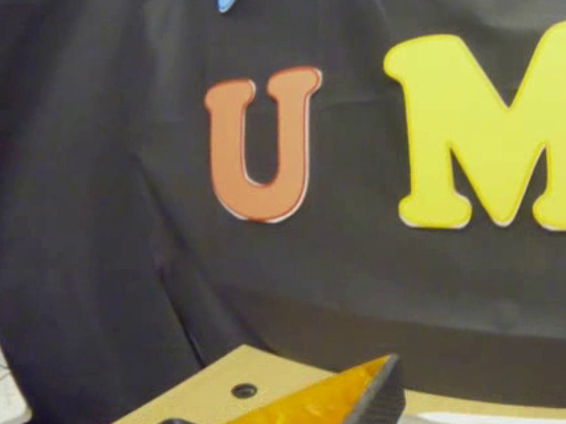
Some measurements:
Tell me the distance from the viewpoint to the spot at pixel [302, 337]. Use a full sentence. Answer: The distance from the camera to the spot at pixel [302, 337] is 854 mm.
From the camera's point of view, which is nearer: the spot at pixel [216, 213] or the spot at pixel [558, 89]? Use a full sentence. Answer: Of the spot at pixel [216, 213] and the spot at pixel [558, 89], the one in front from the camera's view is the spot at pixel [558, 89].
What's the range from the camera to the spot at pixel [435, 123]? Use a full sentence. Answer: The spot at pixel [435, 123] is at a depth of 543 mm.
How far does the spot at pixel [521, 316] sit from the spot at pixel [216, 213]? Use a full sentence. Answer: A string stretched from the spot at pixel [216, 213] to the spot at pixel [521, 316] would measure 660 mm.
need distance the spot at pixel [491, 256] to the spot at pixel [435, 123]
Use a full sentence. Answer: Measured point to point, the spot at pixel [491, 256] and the spot at pixel [435, 123] are 228 mm apart.
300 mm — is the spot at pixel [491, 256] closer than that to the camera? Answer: no
